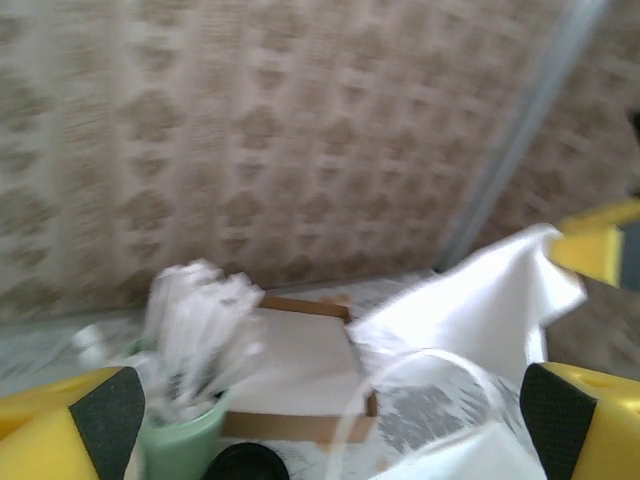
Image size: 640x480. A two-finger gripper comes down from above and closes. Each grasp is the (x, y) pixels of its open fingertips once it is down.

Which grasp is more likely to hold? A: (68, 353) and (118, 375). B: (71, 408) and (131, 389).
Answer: A

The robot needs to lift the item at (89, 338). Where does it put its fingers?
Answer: [[63, 373], [119, 357]]

